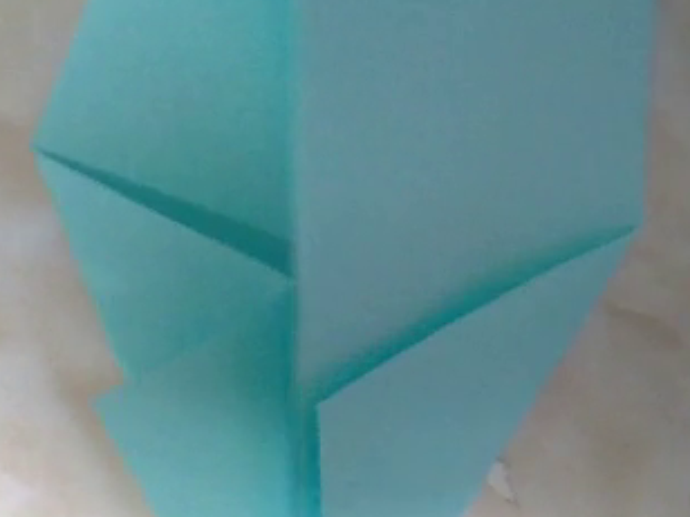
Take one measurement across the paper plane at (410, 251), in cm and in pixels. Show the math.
True span ≈ 11.5 cm
Edges: (62, 217), (613, 271)
Span in the image = √((613 - 62)² + (271 - 217)²) = 554 px
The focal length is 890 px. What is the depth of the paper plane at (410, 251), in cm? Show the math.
Depth = focal length · true span / span in the image = 890 · 11.5 / 554 = 18.5 cm
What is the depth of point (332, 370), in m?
0.169
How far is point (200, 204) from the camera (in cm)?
17.0
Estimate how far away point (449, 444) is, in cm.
17.9
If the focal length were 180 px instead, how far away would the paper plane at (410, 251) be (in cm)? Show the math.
Depth = focal length · true span / span in the image = 180 · 11.5 / 554 = 3.7 cm
